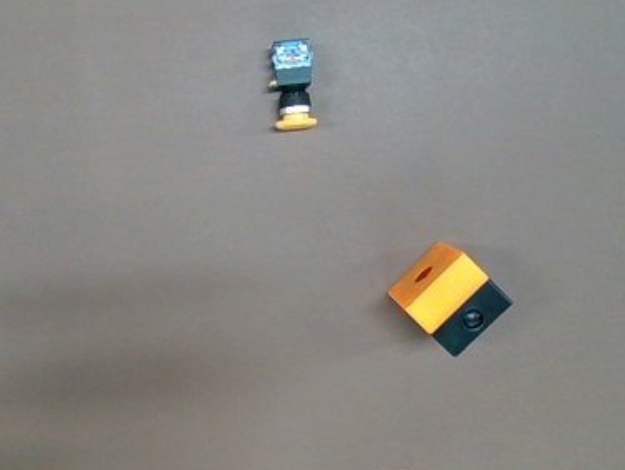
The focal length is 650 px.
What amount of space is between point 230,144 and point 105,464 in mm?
354

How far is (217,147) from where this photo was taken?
61.3 centimetres

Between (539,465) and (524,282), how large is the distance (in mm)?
196

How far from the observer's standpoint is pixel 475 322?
0.586 m

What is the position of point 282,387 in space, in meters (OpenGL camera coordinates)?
(-0.032, -0.155, -0.651)

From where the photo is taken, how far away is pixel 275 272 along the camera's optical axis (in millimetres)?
635

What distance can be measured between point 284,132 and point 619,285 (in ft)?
1.192

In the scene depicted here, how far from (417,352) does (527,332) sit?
0.363 feet

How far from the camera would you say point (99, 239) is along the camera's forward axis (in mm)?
612

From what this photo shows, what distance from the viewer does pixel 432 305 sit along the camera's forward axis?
57.9cm

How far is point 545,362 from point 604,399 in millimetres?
73

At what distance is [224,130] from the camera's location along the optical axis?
612mm

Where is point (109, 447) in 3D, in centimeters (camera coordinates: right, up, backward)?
(-21.0, -22.0, -64.1)

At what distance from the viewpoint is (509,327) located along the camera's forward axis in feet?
2.189

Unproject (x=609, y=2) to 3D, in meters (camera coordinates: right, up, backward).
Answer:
(0.270, 0.214, -0.635)

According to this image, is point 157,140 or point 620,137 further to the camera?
point 620,137

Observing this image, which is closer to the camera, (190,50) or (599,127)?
(190,50)

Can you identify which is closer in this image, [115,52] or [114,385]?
[115,52]

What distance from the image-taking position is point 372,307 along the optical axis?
650mm

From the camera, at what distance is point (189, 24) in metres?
0.596

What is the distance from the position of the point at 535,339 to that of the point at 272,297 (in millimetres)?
267
